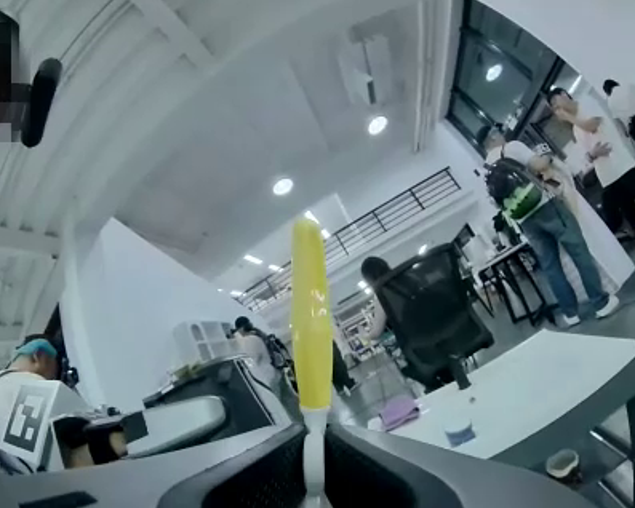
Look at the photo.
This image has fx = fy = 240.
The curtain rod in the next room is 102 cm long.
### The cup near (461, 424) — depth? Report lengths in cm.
43.2

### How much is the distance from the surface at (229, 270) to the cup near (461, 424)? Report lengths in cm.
631.2

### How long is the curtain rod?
The curtain rod is 102 cm long.

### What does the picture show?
A gripper holds up a yellow object near a white table in a bright, high-ceilinged room with several people and a black mesh-backed chair.

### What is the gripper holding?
A yellow and white stick-like object

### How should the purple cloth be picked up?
Pinch a raised fold and lift gently.

